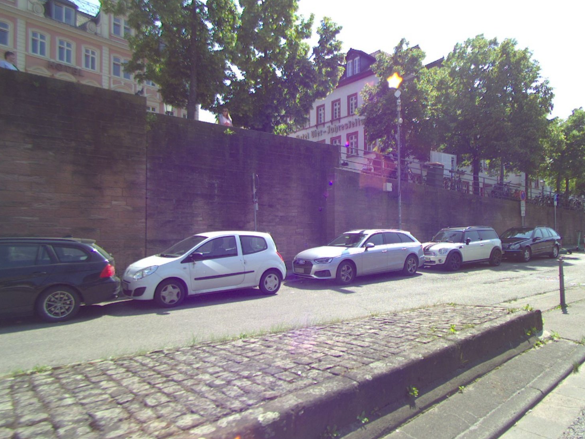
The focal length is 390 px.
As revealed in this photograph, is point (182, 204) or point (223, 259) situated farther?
point (182, 204)

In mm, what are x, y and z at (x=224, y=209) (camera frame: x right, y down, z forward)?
(-2099, -282, 12315)

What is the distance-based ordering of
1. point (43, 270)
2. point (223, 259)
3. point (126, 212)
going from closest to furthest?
point (43, 270) → point (223, 259) → point (126, 212)

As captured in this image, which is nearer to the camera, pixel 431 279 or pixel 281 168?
pixel 431 279

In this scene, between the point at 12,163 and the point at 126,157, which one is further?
the point at 126,157

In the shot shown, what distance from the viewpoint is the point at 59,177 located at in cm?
989

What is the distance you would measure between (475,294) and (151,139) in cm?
928

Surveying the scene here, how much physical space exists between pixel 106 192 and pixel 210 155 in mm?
3109

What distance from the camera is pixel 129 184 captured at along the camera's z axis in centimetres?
1081

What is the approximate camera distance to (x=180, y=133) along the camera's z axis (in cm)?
1165

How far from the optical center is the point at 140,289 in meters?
7.84

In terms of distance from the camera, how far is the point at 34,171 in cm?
962

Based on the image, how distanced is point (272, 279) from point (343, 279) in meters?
2.22

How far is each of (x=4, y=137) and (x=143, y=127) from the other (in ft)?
10.1

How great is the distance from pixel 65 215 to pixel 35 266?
335 cm

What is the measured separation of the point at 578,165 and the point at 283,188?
2431cm

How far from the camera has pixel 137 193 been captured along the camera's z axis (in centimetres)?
1091

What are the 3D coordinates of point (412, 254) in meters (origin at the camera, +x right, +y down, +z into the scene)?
(3.92, 1.09, 12.62)

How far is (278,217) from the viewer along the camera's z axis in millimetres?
13445

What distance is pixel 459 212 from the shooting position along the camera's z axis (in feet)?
59.7

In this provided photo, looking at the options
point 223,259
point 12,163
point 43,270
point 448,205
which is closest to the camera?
point 43,270

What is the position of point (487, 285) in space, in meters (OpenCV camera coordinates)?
(5.19, 1.68, 10.25)

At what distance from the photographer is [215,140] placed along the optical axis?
12243mm
